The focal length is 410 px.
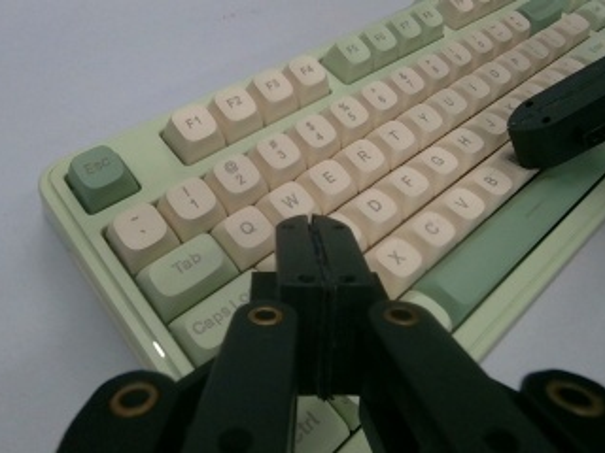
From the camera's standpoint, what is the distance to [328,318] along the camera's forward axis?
0.254ft

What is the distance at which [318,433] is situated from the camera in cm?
10.4

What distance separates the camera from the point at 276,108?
16.6 centimetres

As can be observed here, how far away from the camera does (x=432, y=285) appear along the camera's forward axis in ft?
0.450

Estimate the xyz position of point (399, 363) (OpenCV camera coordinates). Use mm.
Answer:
(14, 20, 60)

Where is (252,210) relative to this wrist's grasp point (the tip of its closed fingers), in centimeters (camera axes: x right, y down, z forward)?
(-1.7, -1.3, 2.5)

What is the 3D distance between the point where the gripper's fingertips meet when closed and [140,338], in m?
0.053

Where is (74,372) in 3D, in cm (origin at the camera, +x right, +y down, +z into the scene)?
(-7.6, 4.9, 12.9)

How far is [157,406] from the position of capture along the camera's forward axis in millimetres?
55

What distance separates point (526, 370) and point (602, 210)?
7.6 centimetres

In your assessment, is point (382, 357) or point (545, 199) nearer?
point (382, 357)

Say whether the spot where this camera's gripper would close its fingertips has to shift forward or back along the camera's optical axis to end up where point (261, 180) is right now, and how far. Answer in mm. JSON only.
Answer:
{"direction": "forward", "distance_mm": 32}

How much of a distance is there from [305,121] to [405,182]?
0.045m

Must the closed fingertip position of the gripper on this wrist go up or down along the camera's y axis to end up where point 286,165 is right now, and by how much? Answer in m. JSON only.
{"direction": "up", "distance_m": 0.030}

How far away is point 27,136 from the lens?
0.598 feet

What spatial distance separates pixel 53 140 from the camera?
0.183 meters

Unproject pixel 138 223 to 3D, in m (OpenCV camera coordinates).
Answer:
(-0.051, -0.001, 0.125)

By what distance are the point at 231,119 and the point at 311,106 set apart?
0.039 metres

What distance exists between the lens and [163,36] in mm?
239

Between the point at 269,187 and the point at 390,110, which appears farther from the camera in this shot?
the point at 390,110

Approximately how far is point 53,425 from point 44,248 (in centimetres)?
6.7

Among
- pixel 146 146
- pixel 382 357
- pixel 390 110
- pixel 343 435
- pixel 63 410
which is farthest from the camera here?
pixel 390 110

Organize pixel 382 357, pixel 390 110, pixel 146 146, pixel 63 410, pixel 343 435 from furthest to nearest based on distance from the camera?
pixel 390 110, pixel 146 146, pixel 63 410, pixel 343 435, pixel 382 357

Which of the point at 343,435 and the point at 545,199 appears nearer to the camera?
the point at 343,435

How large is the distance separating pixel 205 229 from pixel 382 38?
131 mm

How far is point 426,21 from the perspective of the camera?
8.42 inches

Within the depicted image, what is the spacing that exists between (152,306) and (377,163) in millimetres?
97
